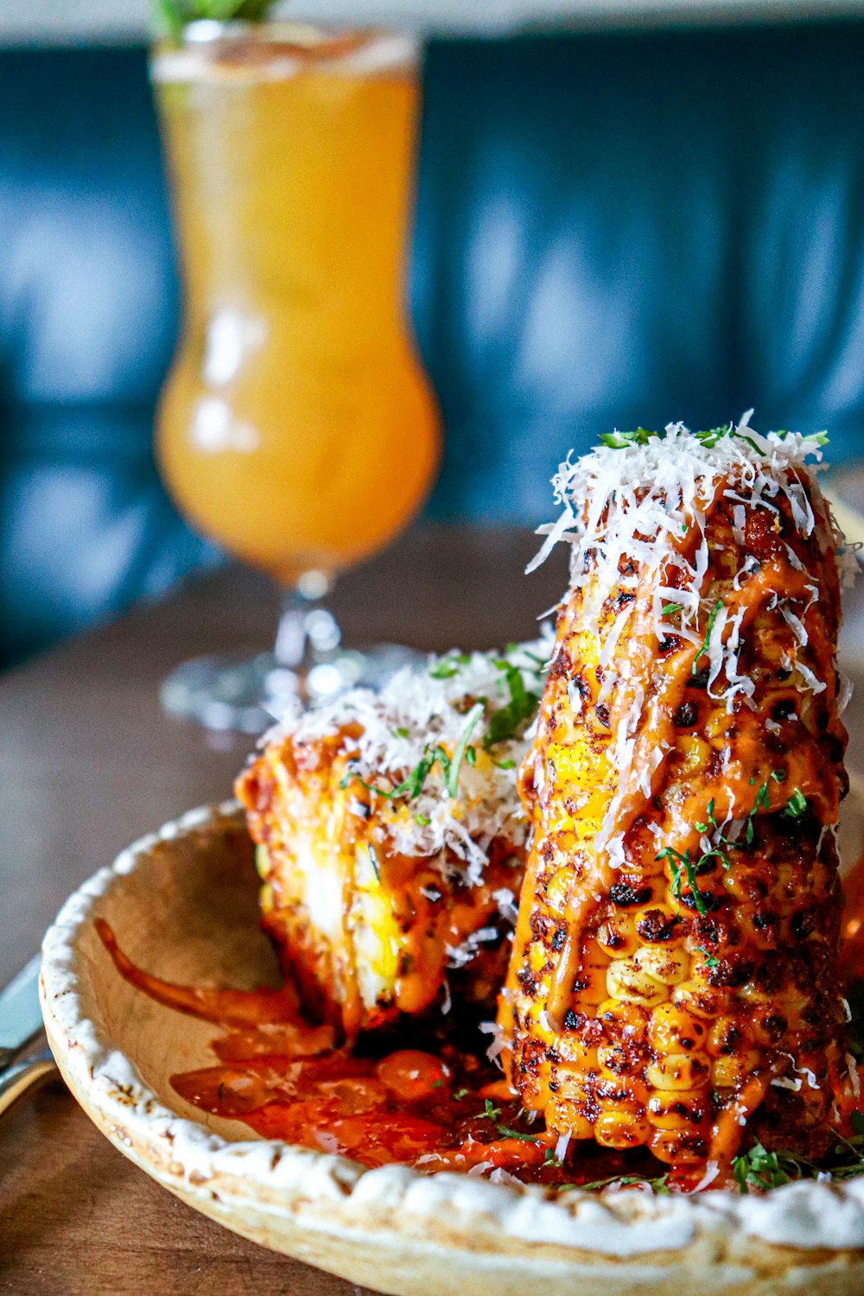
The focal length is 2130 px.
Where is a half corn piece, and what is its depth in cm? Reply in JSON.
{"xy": [399, 837], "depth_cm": 32.1}
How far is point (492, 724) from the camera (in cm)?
33.4
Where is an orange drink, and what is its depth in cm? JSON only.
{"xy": [293, 295], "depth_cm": 55.5}
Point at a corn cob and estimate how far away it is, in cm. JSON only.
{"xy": [685, 810], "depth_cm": 28.4}
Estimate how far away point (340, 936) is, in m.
0.325
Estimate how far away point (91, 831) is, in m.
0.441
